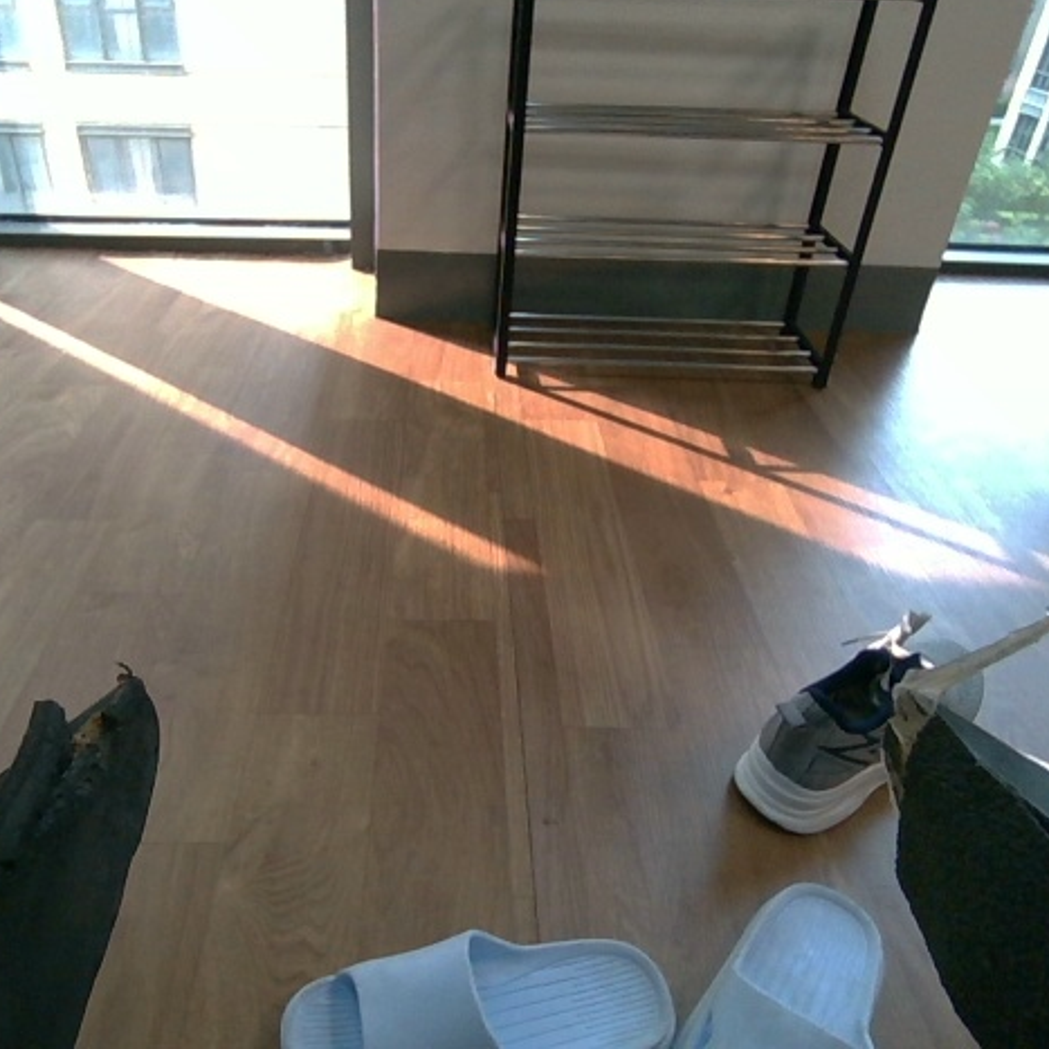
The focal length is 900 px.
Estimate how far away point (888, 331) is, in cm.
142.9
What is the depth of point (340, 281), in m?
1.633
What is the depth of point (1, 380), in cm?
128.9
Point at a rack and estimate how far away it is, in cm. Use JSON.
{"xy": [531, 340], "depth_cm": 139.9}
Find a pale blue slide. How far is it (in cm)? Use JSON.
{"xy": [475, 991], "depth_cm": 49.4}
